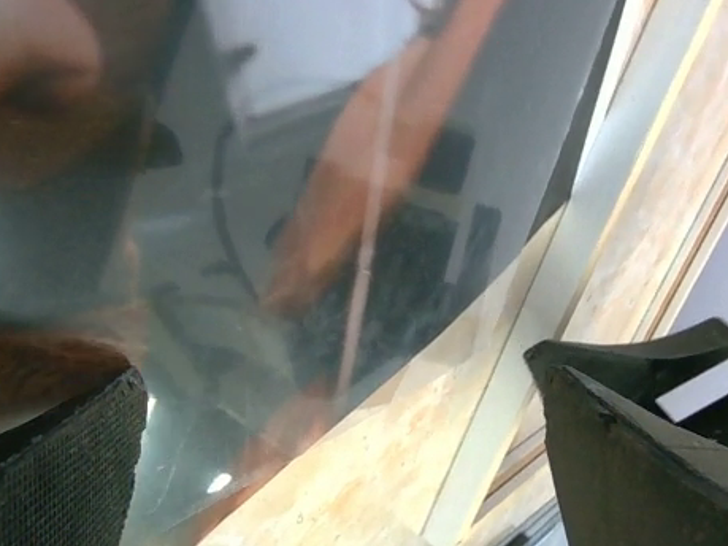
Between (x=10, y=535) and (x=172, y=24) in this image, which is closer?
(x=10, y=535)

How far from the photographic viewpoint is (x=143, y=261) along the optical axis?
0.444 feet

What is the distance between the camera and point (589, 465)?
0.12 metres

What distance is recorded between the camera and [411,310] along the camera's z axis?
23.7 cm

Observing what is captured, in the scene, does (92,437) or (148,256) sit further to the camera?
(148,256)

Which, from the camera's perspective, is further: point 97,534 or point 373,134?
point 373,134

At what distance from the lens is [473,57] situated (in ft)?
0.64

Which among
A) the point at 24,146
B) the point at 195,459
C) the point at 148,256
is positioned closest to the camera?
the point at 24,146

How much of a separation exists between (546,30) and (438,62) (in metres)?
0.06

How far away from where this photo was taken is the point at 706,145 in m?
0.48

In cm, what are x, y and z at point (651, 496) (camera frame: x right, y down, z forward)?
(4.1, 3.2, 9.7)

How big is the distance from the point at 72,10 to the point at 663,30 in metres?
0.26

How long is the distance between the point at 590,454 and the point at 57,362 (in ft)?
0.33

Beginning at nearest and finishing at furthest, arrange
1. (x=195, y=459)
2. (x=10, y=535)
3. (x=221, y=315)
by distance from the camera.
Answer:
(x=10, y=535) → (x=221, y=315) → (x=195, y=459)

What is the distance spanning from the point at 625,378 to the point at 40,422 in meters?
0.28

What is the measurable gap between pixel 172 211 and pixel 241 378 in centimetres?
6.1

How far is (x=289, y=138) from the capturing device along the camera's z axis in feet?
0.50

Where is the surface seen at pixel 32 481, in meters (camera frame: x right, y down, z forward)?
(-0.046, 0.029, 0.091)

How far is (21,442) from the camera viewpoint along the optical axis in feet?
0.32

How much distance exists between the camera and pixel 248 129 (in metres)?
0.14

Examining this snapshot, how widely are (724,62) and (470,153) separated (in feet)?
0.91

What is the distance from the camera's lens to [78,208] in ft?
0.39

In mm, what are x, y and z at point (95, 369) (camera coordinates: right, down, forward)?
(-55, 20, 138)
